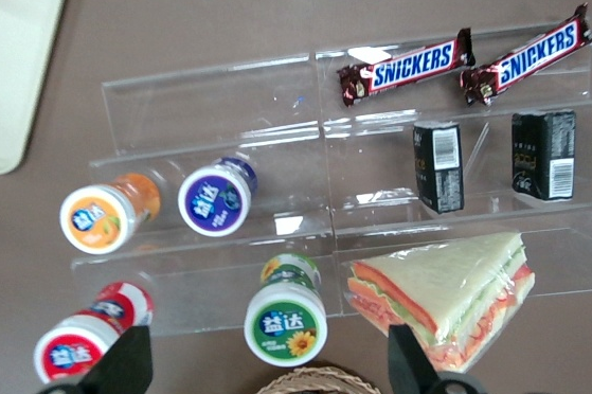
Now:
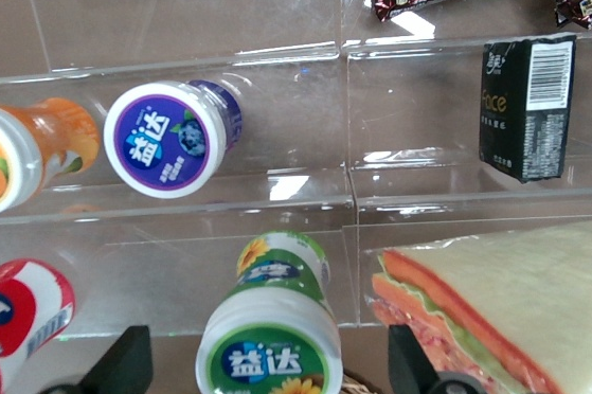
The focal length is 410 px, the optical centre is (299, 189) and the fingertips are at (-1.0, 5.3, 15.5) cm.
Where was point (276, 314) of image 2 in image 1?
[287, 295]
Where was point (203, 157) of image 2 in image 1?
[239, 210]
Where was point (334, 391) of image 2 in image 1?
[323, 338]
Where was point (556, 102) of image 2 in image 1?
[452, 163]
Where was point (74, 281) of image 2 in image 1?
[153, 295]
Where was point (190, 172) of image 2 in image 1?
[231, 219]
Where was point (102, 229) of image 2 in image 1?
[172, 259]
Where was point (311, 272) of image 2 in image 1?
[308, 276]
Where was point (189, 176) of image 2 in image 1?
[230, 222]
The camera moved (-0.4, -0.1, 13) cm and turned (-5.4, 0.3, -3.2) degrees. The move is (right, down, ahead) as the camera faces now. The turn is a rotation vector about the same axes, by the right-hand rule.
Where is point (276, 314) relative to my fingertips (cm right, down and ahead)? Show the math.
In image 1: (287, 295)
Lens distortion: small
Corrected for the turn = (287, 295) rotated by (5.4, -0.3, 3.2) degrees = (280, 254)
Parallax in y = 254 - 314 = -60 px
Pixels from centre = 254 - 189 = 65 px
Depth = (focal length · move down - pixels from centre · move ahead) / parallax = (410 · (-0.1) - 65 · 13) / (-60) = (-41 - 845) / (-60) = -886 / (-60) = 14.8 cm
Right of the camera = (x - centre x) · depth / focal length = (276 - 299) · 14.8 / 410 = -0.8 cm
Down from the camera = (y - centre y) · depth / focal length = (314 - 189) · 14.8 / 410 = 4.5 cm
Offset = (right, down, depth) - fingertips = (-0.8, 4.5, 14.8) - (-1.0, 5.3, 15.5) = (0.2, -0.8, -0.7) cm
Is that point where the fingertips would close? yes
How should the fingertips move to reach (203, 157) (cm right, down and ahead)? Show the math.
In image 1: (239, 210)
Lens distortion: small
Corrected for the turn = (239, 210) rotated by (5.4, -0.3, 3.2) degrees = (237, 168)
Parallax in x = 237 - 203 = 34 px
Pixels from centre = 237 - 299 = -62 px
Depth = (focal length · move right - pixels from centre · move ahead) / parallax = (410 · (-0.4) - (-62) · 13) / 34 = (-164 - (-806)) / 34 = 642 / 34 = 18.9 cm
Right of the camera = (x - centre x) · depth / focal length = (203 - 299) · 18.9 / 410 = -4.4 cm
Down from the camera = (y - centre y) · depth / focal length = (157 - 189) · 18.9 / 410 = -1.5 cm
Offset = (right, down, depth) - fingertips = (-4.4, -1.5, 18.9) - (-1.0, 5.3, 15.5) = (-3.4, -6.8, 3.4) cm
Is that point where the fingertips would close? no
